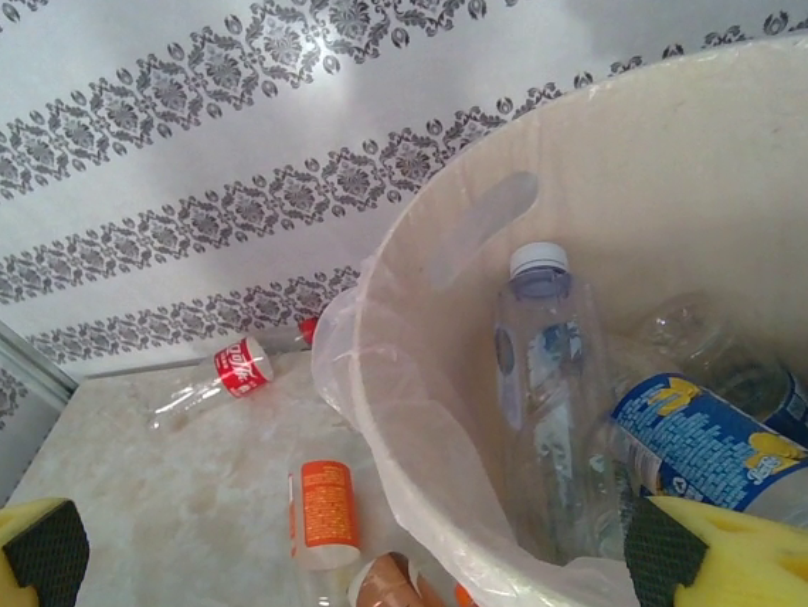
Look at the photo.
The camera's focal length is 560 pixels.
* **end effector to the blue-labelled bottle located at x=695, y=429 axial:** 5.2 inches
* **the blue-labelled bottle located at x=695, y=429 left-right relation to gripper:** right
